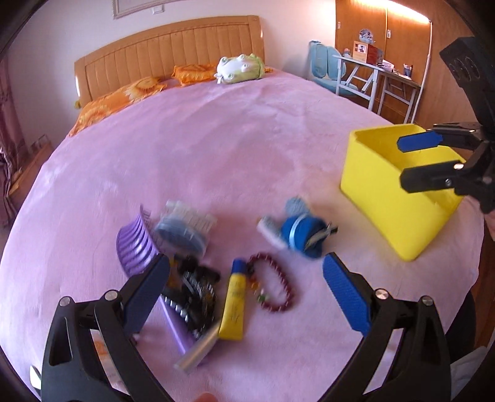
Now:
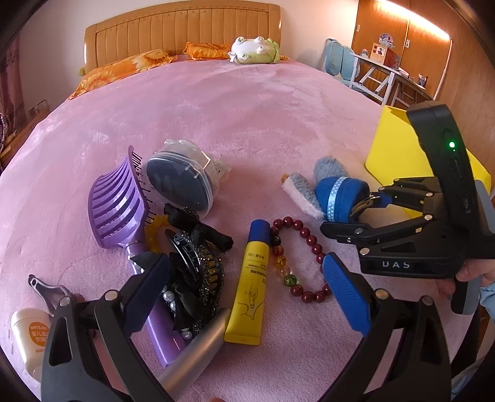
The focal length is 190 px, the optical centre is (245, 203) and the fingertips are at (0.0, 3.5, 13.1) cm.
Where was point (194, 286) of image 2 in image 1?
[198, 305]
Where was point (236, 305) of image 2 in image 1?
[225, 316]
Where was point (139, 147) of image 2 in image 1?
[146, 200]
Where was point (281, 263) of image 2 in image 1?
[255, 286]
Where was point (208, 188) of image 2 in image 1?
[201, 241]
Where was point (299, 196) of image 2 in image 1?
[268, 234]
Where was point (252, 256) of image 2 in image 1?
[233, 284]
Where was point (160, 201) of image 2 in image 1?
[170, 252]
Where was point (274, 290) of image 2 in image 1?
[250, 304]
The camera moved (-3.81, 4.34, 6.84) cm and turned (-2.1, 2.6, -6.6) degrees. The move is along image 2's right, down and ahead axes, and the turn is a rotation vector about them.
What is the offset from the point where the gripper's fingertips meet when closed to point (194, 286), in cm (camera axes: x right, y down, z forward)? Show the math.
Match in image 1: (198, 305)
Lens distortion: too large to triangulate
Estimated depth ≈ 11.2 cm
Right of the camera ≈ -3.4 cm
Down from the camera ≈ 5.4 cm
From the fingertips = (right, down, depth) - fingertips = (-3.4, 5.4, 11.2) - (0.0, 3.5, 13.1) = (-3.4, 1.9, -1.9) cm
Is that point where the fingertips would close? maybe
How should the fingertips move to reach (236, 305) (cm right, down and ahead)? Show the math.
Match in image 1: (225, 316)
Lens distortion: too large to triangulate
Estimated depth ≈ 11.2 cm
Right of the camera ≈ -0.6 cm
Down from the camera ≈ 6.8 cm
From the fingertips = (right, down, depth) - fingertips = (-0.6, 6.8, 11.2) - (0.0, 3.5, 13.1) = (-0.6, 3.3, -1.9) cm
Is that point where the fingertips would close? no
